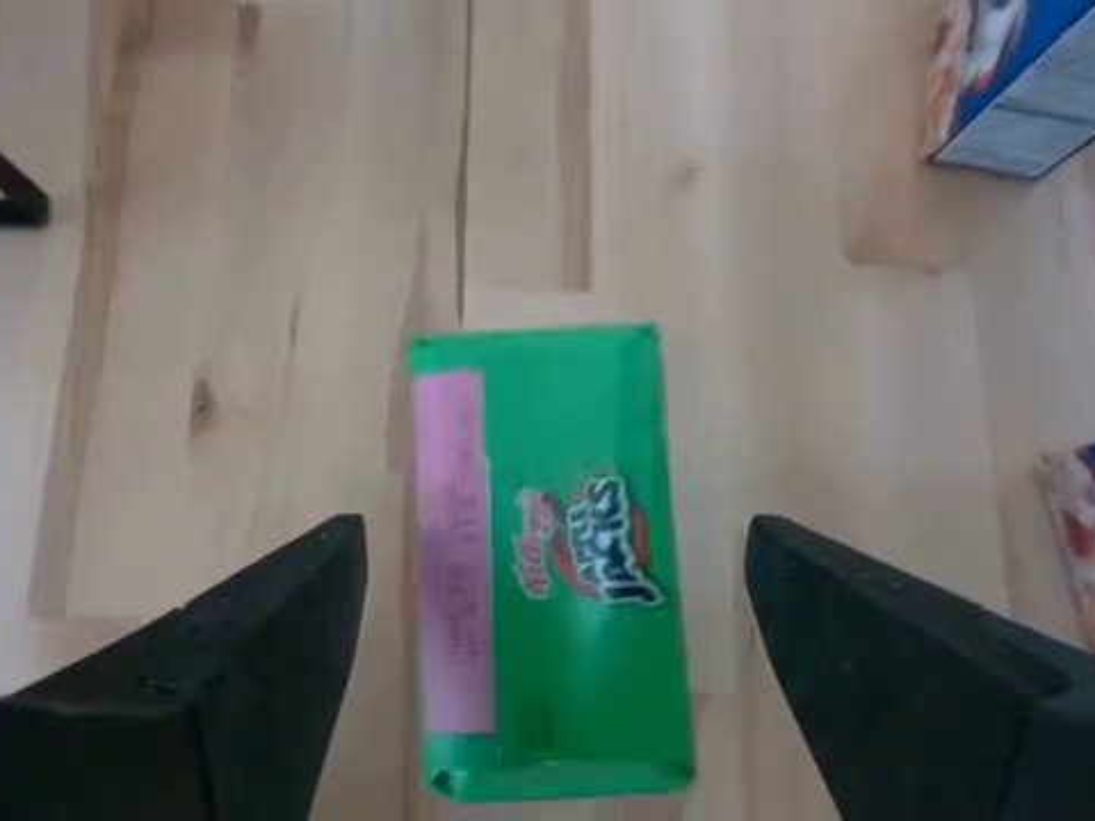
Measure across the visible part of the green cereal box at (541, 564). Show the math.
Physical span ≈ 3.9 cm
Edge pixels: (419, 571), (675, 557)
Span in the image = √((675 - 419)² + (571 - 557)²) = 256 px
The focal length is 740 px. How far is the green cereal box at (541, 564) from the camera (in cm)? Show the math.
Distance from the camera = focal length × physical span / span in the image = 740 × 3.9 / 256 = 11.3 cm
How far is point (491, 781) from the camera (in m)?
0.105
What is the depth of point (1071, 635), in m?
0.228
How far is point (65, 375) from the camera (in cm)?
24.2
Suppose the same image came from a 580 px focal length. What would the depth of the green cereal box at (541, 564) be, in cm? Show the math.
Distance from the camera = focal length × physical span / span in the image = 580 × 3.9 / 256 = 8.8 cm
